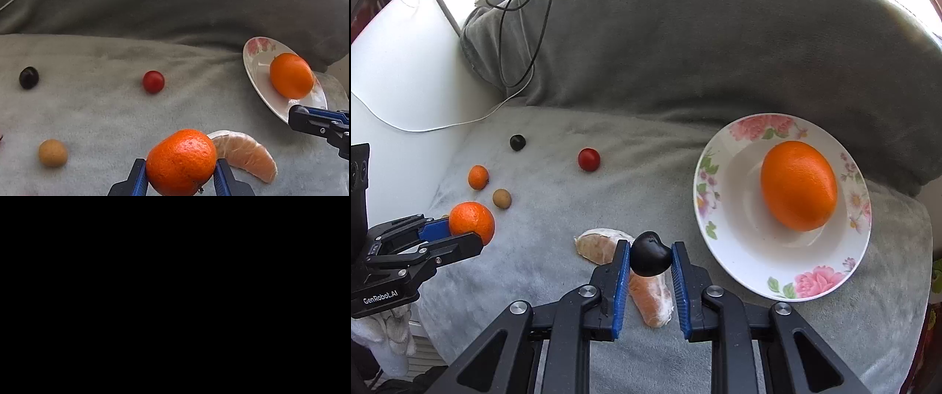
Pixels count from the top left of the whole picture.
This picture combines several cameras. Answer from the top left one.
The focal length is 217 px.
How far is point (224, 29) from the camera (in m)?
0.327
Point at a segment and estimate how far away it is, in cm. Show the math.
Location: (247, 153)
Edges: (235, 167), (251, 136)
Size in pixels = sqrt((251 - 235)^2 + (167 - 136)^2) = 35 px
Actual size ≈ 3.9 cm
Depth = focal length * actual size / size in pixels = 217 * 3.9 / 35 = 24.2 cm
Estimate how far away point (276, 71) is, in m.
0.294
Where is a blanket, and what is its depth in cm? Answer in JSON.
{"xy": [115, 114], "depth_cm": 21.8}
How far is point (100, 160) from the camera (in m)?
0.189
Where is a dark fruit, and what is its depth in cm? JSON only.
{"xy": [28, 77], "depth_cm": 18.6}
